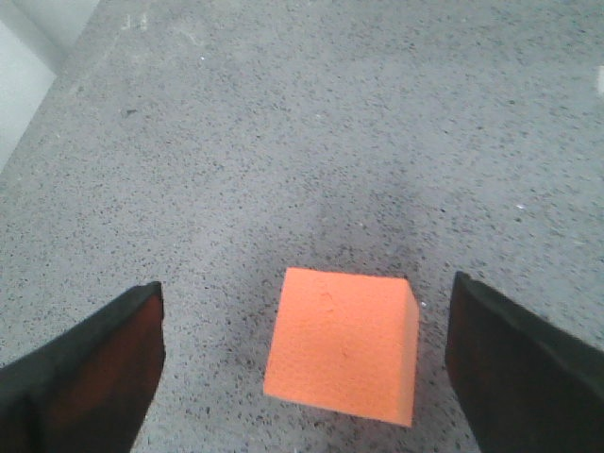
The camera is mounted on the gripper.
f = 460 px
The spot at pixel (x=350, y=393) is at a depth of 196 millimetres.
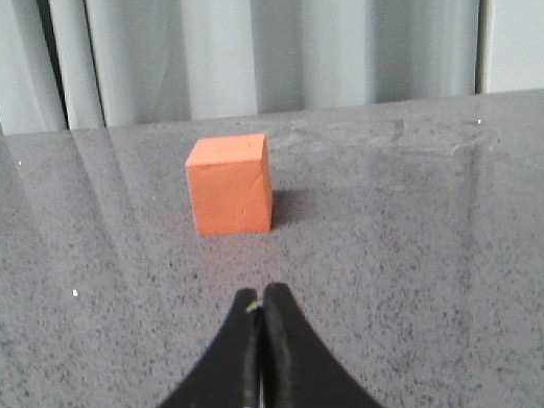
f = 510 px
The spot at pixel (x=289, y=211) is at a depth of 438 millimetres.
